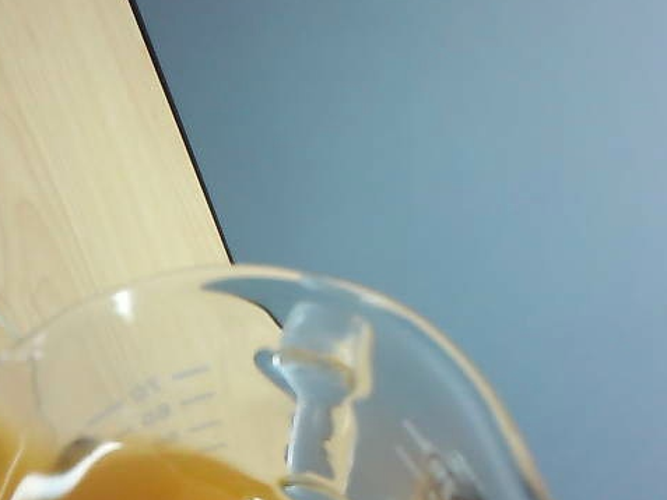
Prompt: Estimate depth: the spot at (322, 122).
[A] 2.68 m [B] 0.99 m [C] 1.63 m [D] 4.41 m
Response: [C]

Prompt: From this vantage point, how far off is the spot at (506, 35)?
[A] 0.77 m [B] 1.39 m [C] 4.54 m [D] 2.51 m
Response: [B]

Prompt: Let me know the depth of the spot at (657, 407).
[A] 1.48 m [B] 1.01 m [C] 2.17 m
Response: [A]

